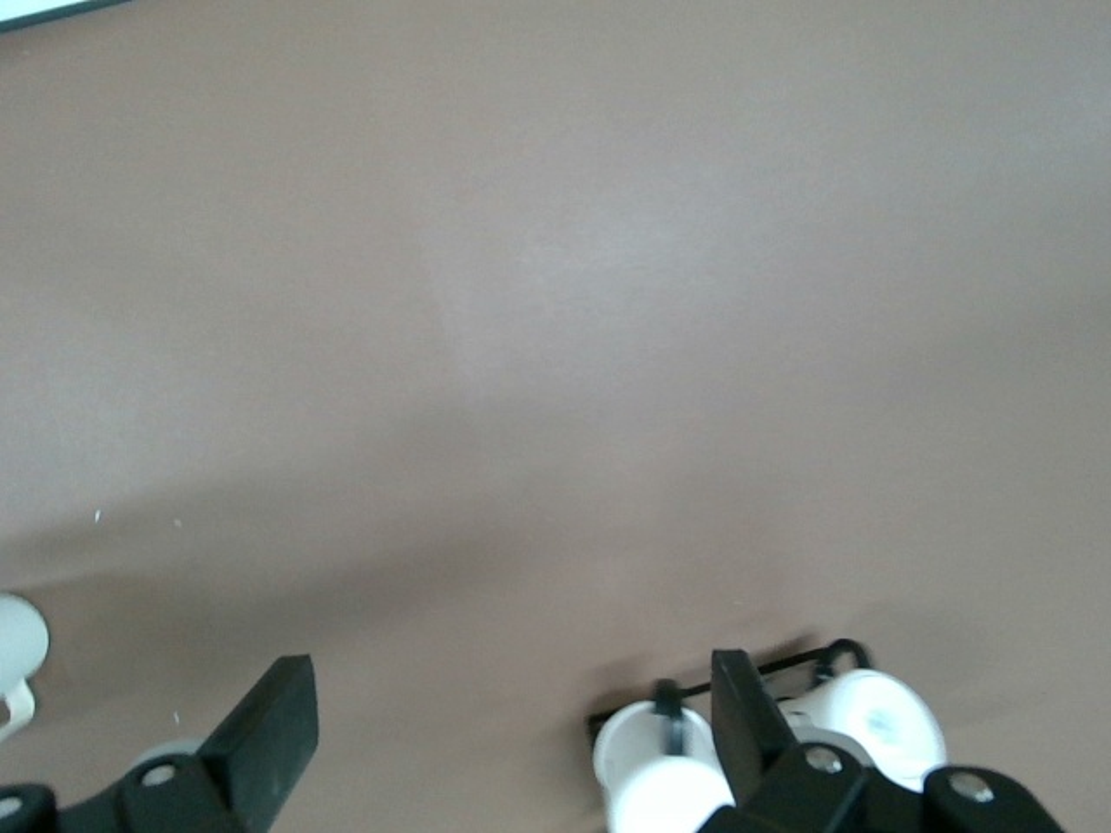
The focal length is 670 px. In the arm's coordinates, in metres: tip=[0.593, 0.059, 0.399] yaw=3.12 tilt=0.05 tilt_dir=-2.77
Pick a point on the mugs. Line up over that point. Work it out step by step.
Mugs: at (660, 788)
Where the gripper would land: (522, 444)
Error right in the picture ≈ 0.090 m
Error up in the picture ≈ -0.215 m
Picture right, in the arm's axes = (cos(yaw), sin(yaw)) = (cos(3.12), sin(3.12)) = (-1.000, 0.022)
Picture up, in the arm's axes = (-sin(yaw), cos(yaw)) = (-0.022, -1.000)
Move = error right × picture right + error up × picture up = 0.090 × (-1.000, 0.022) + (-0.215) × (-0.022, -1.000) = (-0.085, 0.217) m
Goal = tip + move = (0.593, 0.059) + (-0.085, 0.217) = (0.508, 0.276) m
Distance to move = √((-0.085)² + 0.217²) = 0.233 m
Lined up already (within 0.02 m)? 0.233 ≥ 0.02, so no
